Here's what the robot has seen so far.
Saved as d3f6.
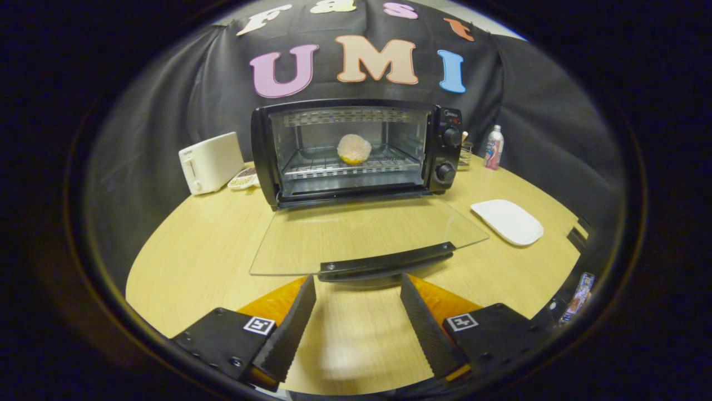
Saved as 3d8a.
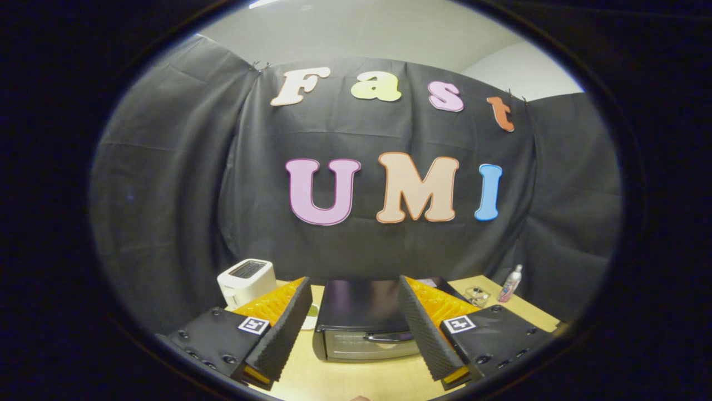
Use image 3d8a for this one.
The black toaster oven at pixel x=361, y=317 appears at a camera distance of 29.1cm.
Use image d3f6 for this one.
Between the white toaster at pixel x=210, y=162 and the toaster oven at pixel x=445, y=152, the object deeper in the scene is the white toaster.
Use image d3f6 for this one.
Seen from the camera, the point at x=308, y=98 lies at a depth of 57.1cm.
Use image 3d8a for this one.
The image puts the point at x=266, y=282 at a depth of 47.1cm.
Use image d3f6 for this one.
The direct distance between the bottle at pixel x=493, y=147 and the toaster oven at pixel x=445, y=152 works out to 45.2cm.
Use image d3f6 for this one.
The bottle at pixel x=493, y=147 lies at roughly 51.9cm from the camera.
